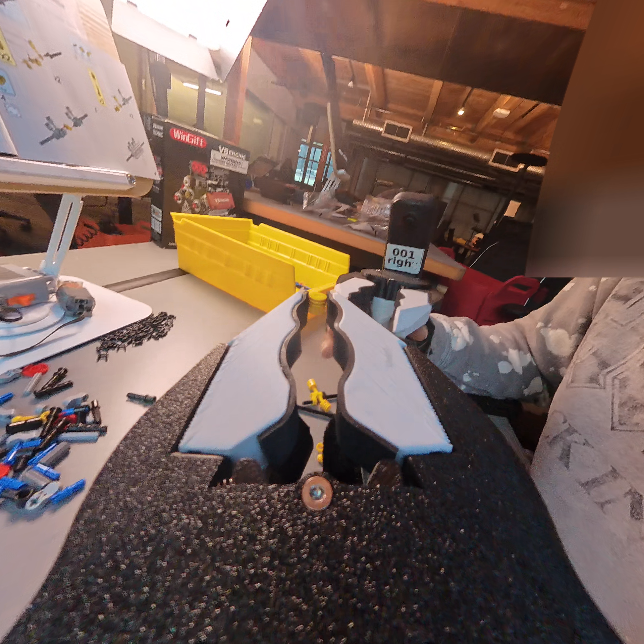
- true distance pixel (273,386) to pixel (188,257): 51.1 cm.
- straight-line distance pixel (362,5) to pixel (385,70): 173.3 cm.
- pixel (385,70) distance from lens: 457.8 cm.
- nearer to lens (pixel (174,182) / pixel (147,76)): Pixel (174,182).
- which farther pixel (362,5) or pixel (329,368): Pixel (362,5).
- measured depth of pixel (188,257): 51.0 cm.
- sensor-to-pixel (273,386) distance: 8.0 cm.
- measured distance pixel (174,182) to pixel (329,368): 51.7 cm.
